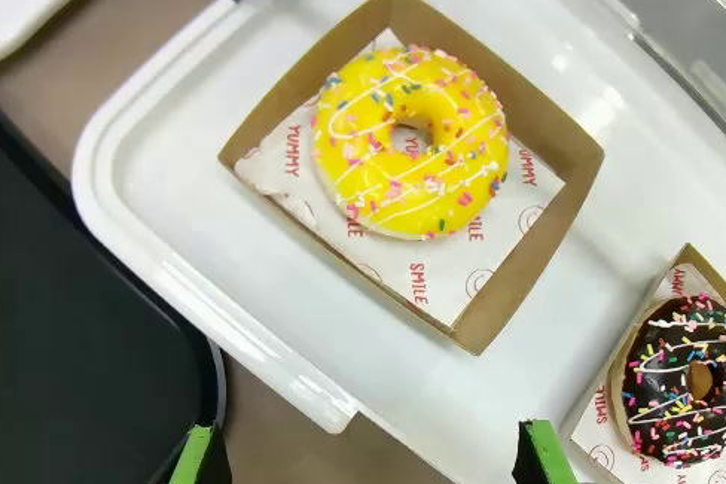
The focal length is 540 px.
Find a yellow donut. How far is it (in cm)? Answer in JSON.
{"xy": [421, 195], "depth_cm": 22.9}
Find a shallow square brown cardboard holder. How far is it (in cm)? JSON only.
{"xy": [540, 124], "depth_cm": 26.3}
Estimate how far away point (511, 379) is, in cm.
26.2
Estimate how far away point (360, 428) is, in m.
0.246
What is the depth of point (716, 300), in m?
0.270
